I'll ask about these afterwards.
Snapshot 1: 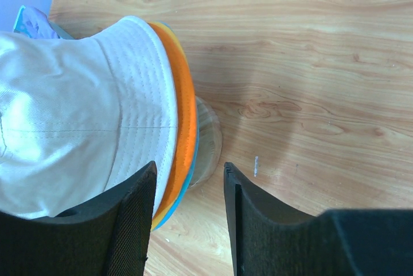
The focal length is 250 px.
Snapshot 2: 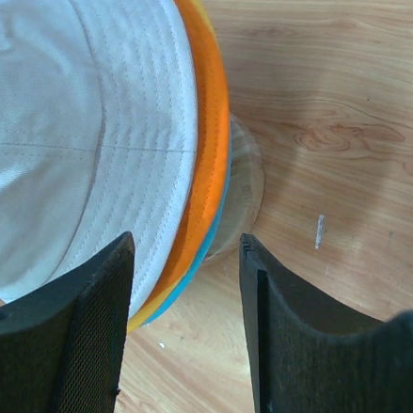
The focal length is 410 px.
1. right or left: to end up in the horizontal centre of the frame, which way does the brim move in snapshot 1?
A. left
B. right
B. right
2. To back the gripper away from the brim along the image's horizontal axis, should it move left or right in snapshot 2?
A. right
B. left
A. right
